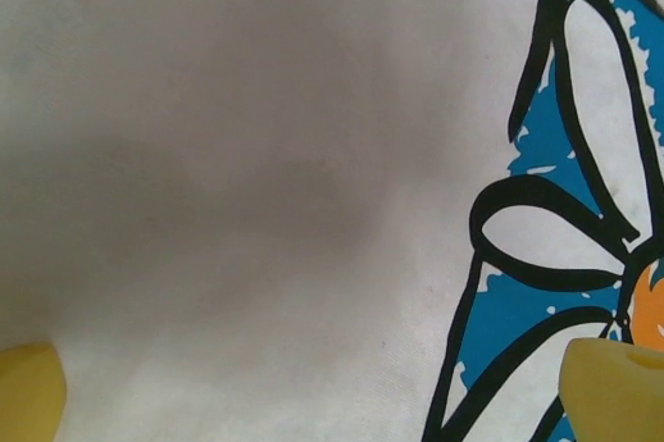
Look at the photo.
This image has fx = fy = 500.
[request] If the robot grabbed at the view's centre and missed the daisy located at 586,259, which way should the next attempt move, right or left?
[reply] Right.
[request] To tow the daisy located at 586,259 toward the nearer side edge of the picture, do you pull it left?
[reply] No.
